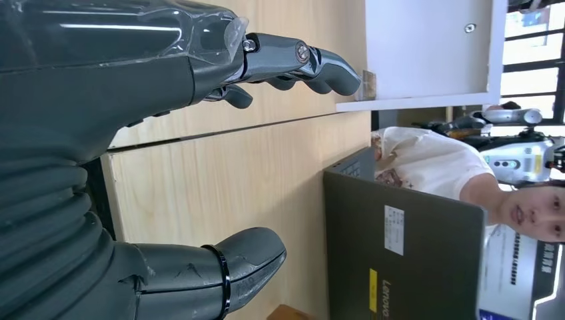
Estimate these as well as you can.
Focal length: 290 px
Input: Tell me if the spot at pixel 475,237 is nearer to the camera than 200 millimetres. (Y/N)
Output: N
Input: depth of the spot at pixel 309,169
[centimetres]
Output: Approximately 47.2 centimetres
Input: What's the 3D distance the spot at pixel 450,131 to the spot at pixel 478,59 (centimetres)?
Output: Approximately 179.1 centimetres
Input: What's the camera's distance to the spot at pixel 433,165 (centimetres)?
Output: Approximately 89.3 centimetres
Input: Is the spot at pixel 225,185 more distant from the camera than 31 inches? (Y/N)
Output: N
